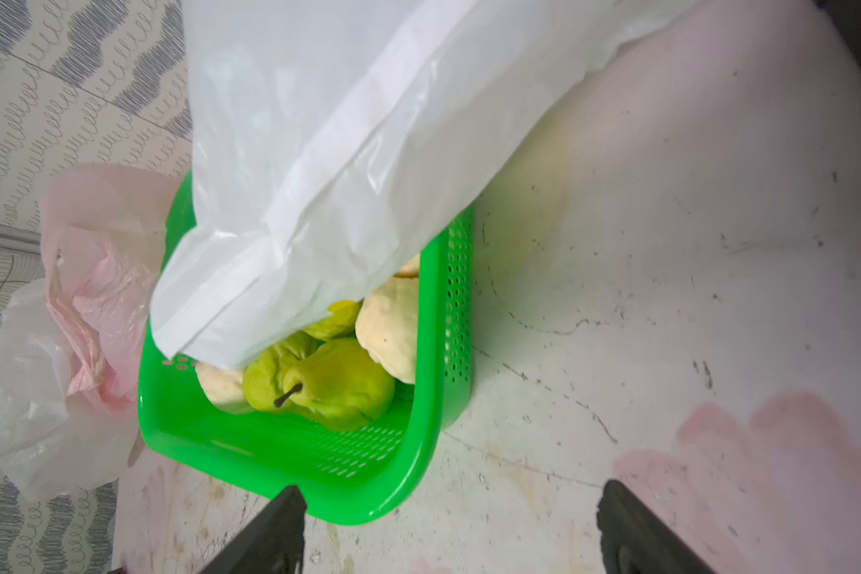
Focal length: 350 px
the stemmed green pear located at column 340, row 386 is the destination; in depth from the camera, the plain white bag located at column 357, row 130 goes farther
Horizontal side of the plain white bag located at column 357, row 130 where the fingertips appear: right
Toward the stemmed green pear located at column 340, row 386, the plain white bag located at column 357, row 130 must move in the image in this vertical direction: down.
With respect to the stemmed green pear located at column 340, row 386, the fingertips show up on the right side of the frame.
